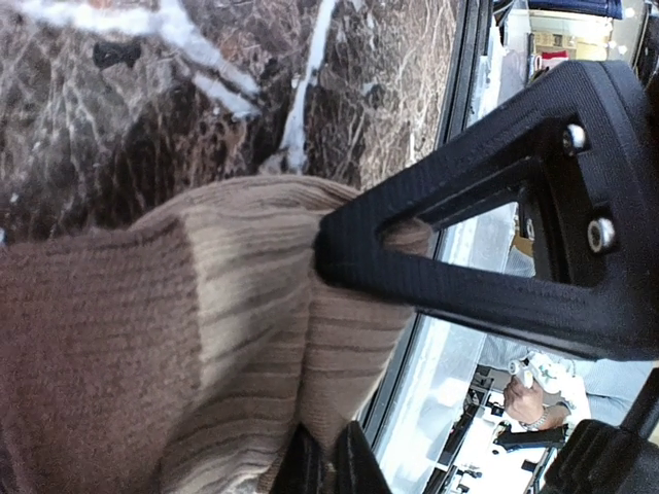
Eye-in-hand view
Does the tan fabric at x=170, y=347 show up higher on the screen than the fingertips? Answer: Yes.
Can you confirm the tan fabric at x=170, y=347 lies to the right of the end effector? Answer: No.
